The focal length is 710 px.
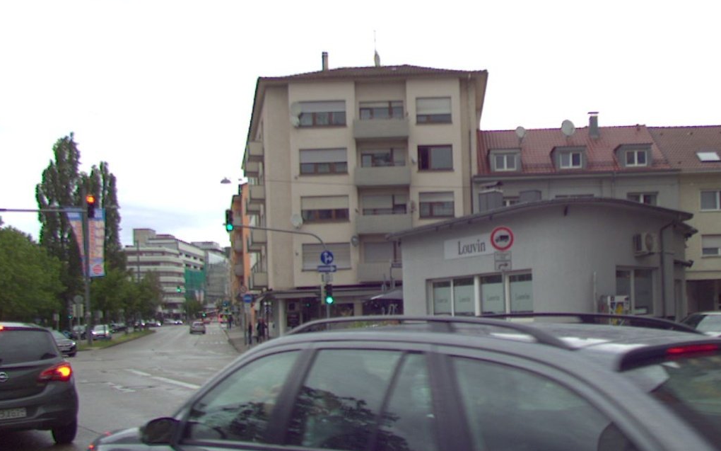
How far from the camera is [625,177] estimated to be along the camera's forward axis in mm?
42309

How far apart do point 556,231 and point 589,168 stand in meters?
28.0

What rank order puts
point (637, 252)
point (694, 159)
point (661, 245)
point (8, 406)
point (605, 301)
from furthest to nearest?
1. point (694, 159)
2. point (661, 245)
3. point (637, 252)
4. point (605, 301)
5. point (8, 406)

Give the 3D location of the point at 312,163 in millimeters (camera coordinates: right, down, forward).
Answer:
(-2796, -3654, 44776)

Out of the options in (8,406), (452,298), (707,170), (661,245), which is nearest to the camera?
(8,406)

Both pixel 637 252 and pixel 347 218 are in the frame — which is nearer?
pixel 637 252

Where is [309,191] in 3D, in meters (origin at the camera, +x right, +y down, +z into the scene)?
(-3.03, -1.99, 44.46)

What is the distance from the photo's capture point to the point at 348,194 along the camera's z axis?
44217 millimetres

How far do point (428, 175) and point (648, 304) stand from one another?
2481 cm

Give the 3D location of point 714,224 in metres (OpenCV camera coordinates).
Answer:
(21.90, -0.18, 41.82)

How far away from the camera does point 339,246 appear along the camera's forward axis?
4401 centimetres

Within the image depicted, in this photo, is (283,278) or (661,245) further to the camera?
(283,278)

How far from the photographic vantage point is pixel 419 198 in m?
43.8

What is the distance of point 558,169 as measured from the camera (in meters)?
44.2

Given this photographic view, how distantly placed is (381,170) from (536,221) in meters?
25.5

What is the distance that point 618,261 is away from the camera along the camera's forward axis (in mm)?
18332

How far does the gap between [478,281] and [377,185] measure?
23.0 m

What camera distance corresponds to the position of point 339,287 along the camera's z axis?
4365 centimetres

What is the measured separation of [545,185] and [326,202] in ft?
44.4

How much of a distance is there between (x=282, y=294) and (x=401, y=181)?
9.92 meters

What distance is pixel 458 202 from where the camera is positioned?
43437 millimetres

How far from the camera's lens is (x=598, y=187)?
42.9m
